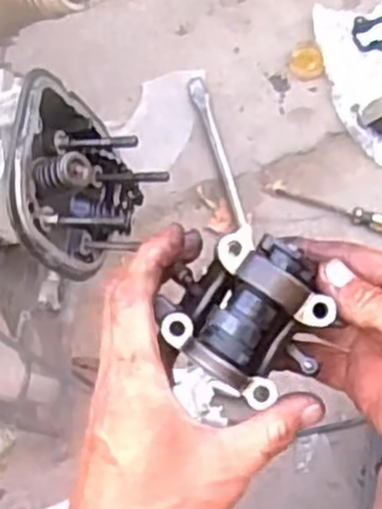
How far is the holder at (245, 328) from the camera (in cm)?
38.7
